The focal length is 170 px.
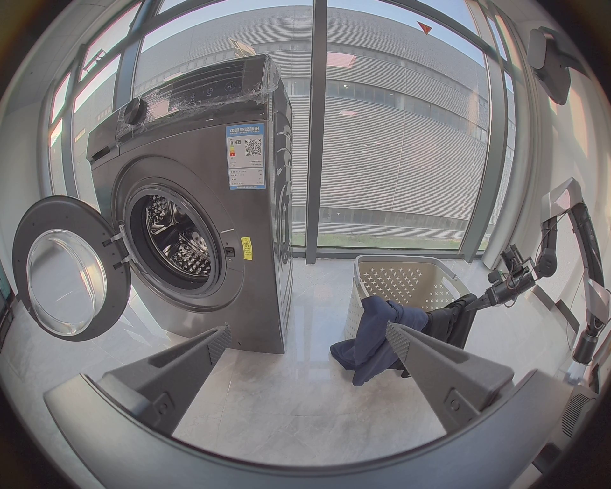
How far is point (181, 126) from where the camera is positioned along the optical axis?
21.4cm

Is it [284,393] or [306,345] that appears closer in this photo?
[284,393]

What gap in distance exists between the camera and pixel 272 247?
1.094ft

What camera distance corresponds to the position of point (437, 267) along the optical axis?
1.768 ft

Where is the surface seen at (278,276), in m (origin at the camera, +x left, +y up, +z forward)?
(0.065, -0.081, 0.394)

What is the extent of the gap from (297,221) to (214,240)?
0.812m

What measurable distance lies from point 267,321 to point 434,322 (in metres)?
0.469

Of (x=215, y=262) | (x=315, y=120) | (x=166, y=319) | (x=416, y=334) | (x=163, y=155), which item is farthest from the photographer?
(x=315, y=120)

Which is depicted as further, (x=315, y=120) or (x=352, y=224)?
(x=352, y=224)

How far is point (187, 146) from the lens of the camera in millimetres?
234

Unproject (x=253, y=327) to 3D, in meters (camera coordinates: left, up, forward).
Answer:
(0.162, -0.261, 0.468)

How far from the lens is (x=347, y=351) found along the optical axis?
0.451m

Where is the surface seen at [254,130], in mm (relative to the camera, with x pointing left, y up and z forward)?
(82, 183, 228)

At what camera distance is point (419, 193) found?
3.413 ft

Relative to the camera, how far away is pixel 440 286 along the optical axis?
1.691ft

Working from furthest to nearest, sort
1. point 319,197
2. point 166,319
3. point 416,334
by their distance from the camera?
point 319,197 > point 166,319 > point 416,334

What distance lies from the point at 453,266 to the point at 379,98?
1.402 meters

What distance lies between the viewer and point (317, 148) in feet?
2.590

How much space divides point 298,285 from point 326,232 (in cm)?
45.6

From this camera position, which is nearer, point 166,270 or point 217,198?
point 217,198

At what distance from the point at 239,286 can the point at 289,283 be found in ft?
0.915

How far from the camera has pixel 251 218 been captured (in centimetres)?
30.1

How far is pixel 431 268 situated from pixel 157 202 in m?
1.146
